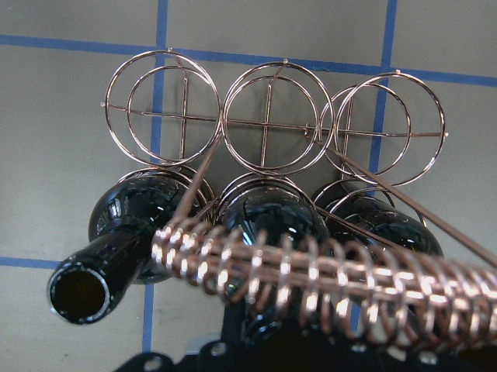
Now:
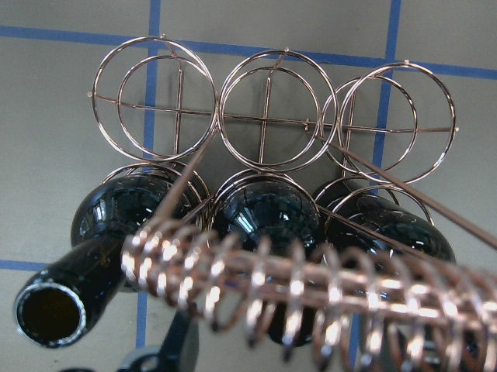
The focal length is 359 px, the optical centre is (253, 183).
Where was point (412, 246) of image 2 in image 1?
[403, 245]
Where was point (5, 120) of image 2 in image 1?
[20, 125]
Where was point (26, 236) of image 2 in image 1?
[38, 236]
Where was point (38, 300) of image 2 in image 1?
[68, 282]
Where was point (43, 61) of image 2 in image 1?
[57, 70]
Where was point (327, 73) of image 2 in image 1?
[324, 82]
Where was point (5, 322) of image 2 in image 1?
[18, 318]
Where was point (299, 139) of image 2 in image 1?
[299, 143]
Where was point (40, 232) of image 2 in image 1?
[52, 232]
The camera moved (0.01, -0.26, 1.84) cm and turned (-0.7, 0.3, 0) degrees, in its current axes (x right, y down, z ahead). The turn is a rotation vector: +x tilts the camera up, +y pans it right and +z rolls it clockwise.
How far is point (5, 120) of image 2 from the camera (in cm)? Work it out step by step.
Same point in image 1: (20, 125)
Lens distortion: small
Corrected for the turn = (20, 125) rotated by (0.7, -0.3, 0) degrees = (17, 120)
Parallax in x = 17 - 5 = 12 px
Pixels from centre = 17 - 253 = -236 px
Depth = (focal length · move right - pixels from centre · move ahead) / parallax = (359 · 0.01 - (-236) · 1.84) / 12 = (3.59 - (-434.24)) / 12 = 437.83 / 12 = 36.5 cm
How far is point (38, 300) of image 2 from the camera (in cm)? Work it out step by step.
Same point in image 1: (68, 282)
Lens distortion: small
Corrected for the turn = (68, 282) rotated by (0.7, -0.3, 0) degrees = (66, 278)
Parallax in x = 66 - 38 = 28 px
Pixels from centre = 66 - 253 = -187 px
Depth = (focal length · move right - pixels from centre · move ahead) / parallax = (359 · 0.01 - (-187) · 1.84) / 28 = (3.59 - (-344.08)) / 28 = 347.67 / 28 = 12.4 cm
